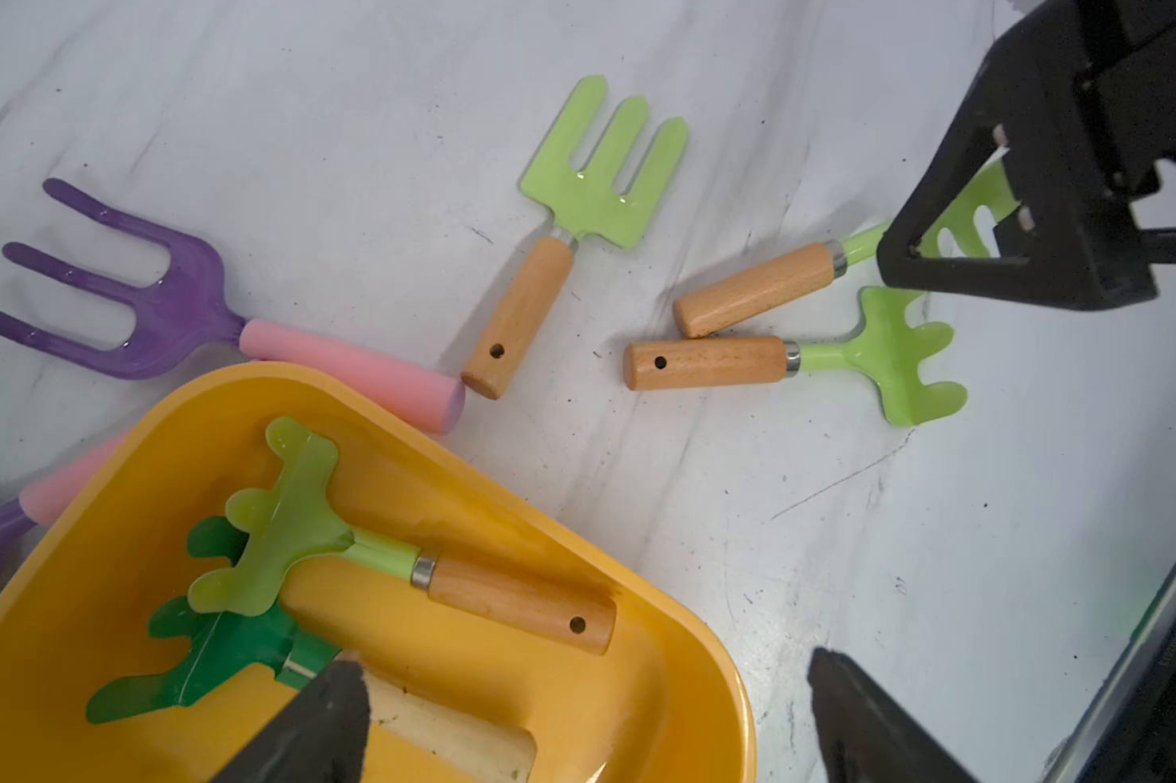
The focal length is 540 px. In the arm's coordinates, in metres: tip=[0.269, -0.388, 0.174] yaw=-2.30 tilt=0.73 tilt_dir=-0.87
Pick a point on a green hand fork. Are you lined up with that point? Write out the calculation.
Green hand fork: pixel (582, 197)
Where the gripper would land, going straight down: (533, 588)
Offset right in the picture: about 0.025 m
Offset up in the picture: about 0.179 m
Picture right, in the arm's axes = (cos(yaw), sin(yaw)) = (cos(-2.30), sin(-2.30)) = (-0.666, -0.746)
Picture up, in the arm's axes = (-sin(yaw), cos(yaw)) = (0.746, -0.666)
Move = offset right * picture right + offset up * picture up = 0.025 * (-0.666, -0.746) + 0.179 * (0.746, -0.666) = (0.117, -0.138) m
Goal = tip + move = (0.269, -0.388) + (0.117, -0.138) = (0.386, -0.526) m
Distance to move = sqrt(0.117^2 + (-0.138)^2) = 0.181 m
Lined up (within 0.02 m)? 0.181 >= 0.02, so no
